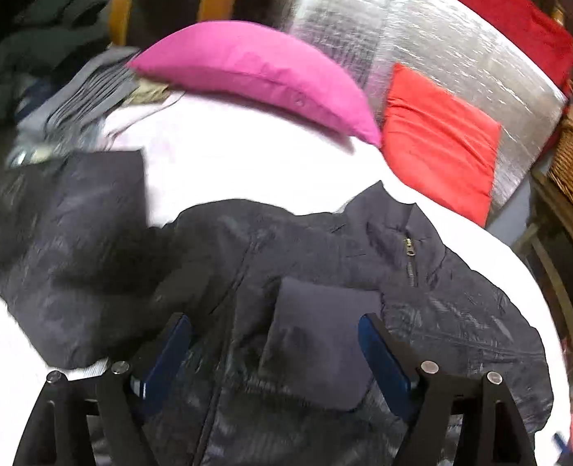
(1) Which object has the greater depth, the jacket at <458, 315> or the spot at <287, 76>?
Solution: spot at <287, 76>
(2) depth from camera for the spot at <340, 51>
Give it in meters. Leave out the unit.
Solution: 0.595
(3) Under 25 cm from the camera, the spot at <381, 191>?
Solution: No.
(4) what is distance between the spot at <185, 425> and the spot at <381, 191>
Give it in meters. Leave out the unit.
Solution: 0.330
